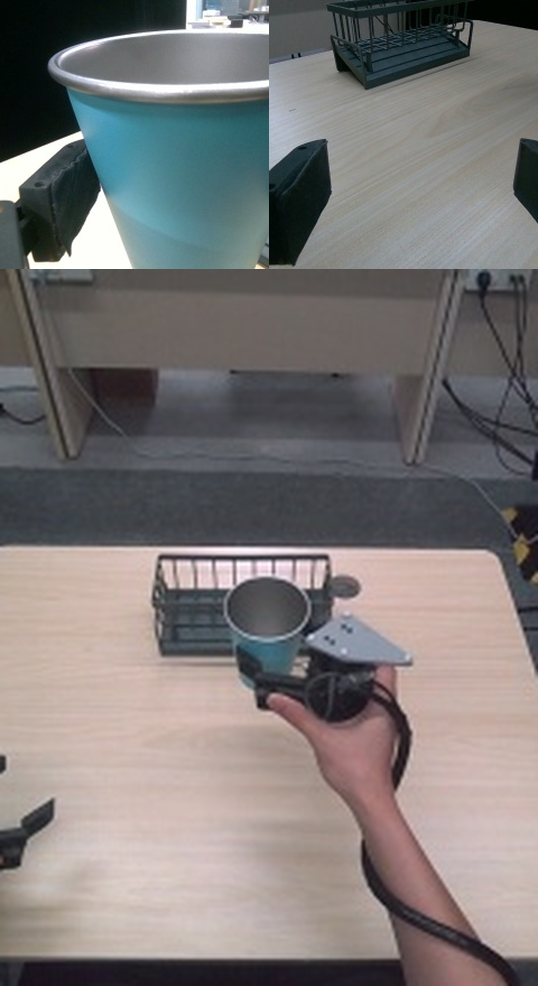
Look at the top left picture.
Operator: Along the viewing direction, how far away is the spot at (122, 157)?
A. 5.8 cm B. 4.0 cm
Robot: A.
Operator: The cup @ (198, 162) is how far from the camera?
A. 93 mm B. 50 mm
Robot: B.
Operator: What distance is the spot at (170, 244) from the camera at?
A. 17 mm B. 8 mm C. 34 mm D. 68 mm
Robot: D.
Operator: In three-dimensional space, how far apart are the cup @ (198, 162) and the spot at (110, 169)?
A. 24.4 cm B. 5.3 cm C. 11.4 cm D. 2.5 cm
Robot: D.
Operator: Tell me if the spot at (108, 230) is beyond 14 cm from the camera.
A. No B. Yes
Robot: B.
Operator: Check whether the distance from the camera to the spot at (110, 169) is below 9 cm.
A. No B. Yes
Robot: B.
